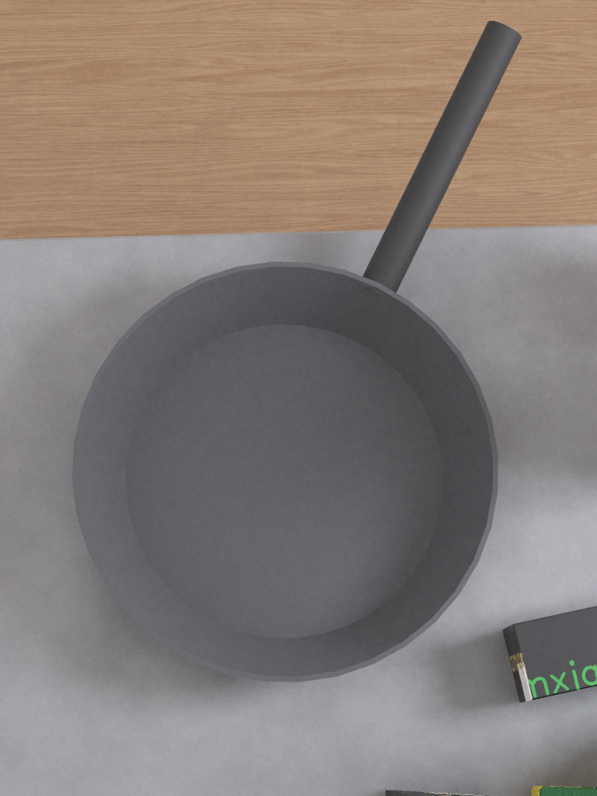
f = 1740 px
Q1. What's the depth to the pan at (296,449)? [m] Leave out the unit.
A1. 1.023

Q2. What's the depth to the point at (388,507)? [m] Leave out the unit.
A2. 1.017

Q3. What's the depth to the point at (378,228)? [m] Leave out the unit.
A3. 2.047

